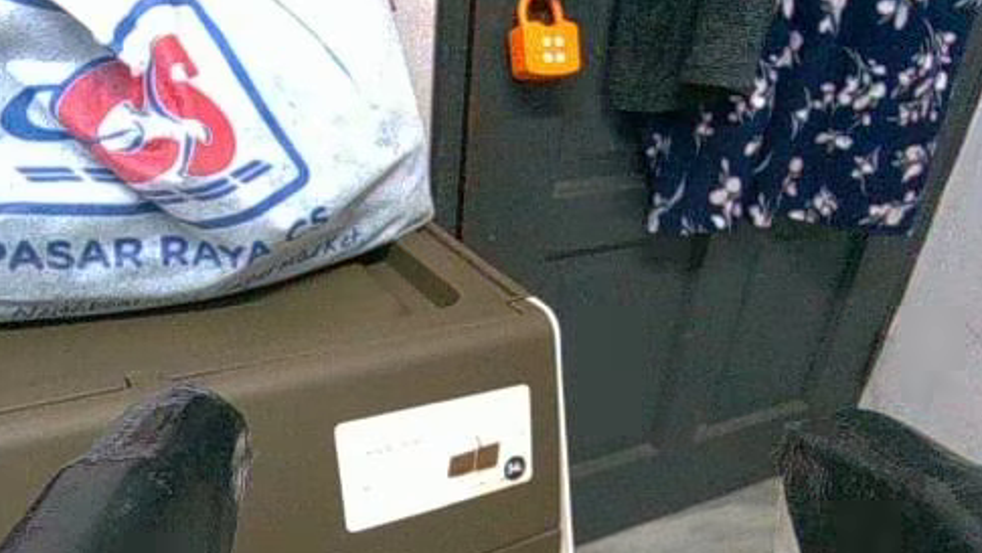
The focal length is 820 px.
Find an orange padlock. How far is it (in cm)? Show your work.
Position in the image: (543, 49)
Opposite edges: (509, 35), (578, 35)
Size in the image = 578 - 509 = 69 px
Physical size: about 6.6 cm
Depth = focal length * physical size / size in the image = 820 * 6.6 / 69 = 78.4 cm
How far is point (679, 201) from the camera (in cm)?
90.8
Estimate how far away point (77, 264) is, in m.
0.373
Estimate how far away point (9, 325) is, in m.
0.390
